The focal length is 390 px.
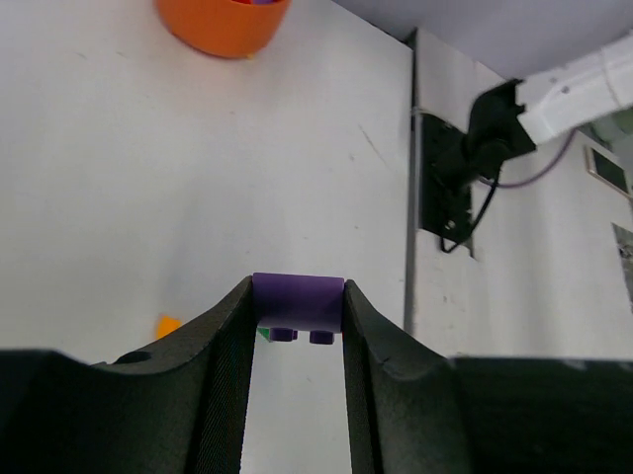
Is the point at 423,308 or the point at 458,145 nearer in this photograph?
the point at 423,308

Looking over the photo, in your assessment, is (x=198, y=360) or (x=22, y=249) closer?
(x=198, y=360)

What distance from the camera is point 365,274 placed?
1.455 ft

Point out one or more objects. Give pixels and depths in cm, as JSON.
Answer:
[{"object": "purple brick", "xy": [297, 302], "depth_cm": 13.0}]

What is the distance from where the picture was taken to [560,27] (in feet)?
2.095

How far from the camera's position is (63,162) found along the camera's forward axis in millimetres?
332

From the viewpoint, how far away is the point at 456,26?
653mm

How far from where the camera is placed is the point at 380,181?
0.504 meters

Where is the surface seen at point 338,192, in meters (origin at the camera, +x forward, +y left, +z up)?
(0.465, -0.028, 0.057)

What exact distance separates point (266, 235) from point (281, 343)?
109mm

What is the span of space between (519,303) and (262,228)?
0.405 m

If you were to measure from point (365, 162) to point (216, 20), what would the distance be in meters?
0.236

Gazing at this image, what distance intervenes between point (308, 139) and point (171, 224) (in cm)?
19.9

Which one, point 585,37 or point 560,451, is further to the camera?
point 585,37

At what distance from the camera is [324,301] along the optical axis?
13.0 cm

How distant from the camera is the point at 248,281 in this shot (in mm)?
138

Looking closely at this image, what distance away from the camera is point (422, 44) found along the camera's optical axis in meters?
0.649

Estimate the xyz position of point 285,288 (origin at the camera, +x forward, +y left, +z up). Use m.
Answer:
(0.132, 0.010, -0.017)
